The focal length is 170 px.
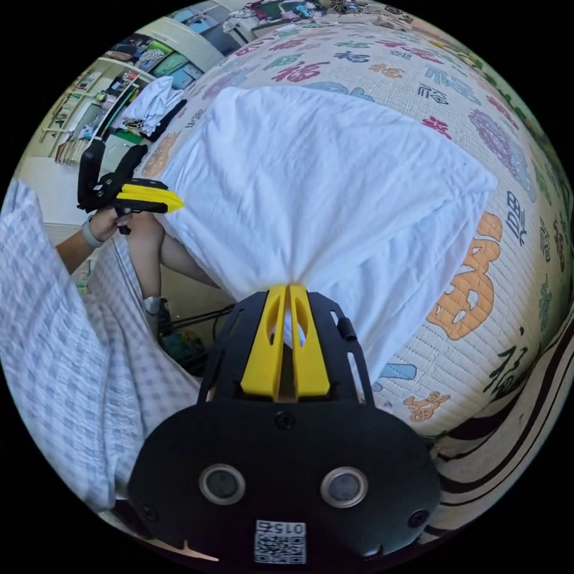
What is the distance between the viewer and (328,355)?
7.0cm

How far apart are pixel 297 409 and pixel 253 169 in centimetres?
25.2

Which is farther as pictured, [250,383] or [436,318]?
[436,318]

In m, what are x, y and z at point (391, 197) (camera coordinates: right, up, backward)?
(0.107, 0.097, -0.138)

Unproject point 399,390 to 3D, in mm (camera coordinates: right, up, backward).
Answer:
(122, -108, -142)

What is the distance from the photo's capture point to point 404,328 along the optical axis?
140 mm

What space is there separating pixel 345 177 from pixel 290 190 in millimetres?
64

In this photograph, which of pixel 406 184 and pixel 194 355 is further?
pixel 194 355

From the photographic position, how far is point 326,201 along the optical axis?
161 millimetres

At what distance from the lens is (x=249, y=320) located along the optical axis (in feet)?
0.290

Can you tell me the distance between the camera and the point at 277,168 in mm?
180

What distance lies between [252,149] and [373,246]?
0.217 metres

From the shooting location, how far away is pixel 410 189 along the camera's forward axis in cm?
13.0

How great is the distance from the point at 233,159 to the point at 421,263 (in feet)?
0.917

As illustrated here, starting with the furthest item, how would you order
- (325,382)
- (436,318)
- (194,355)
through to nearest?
1. (194,355)
2. (436,318)
3. (325,382)

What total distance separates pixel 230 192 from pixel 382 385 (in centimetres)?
30.1

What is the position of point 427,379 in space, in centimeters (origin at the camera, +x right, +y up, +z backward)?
(15.3, -9.6, -13.0)

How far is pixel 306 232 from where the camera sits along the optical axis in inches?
6.60

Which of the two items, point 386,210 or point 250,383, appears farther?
point 386,210

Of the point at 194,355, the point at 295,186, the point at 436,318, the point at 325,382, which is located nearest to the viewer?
the point at 325,382

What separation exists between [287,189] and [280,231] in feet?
0.178

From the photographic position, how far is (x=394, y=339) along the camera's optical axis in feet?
0.471

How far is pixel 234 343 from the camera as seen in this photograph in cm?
7.6
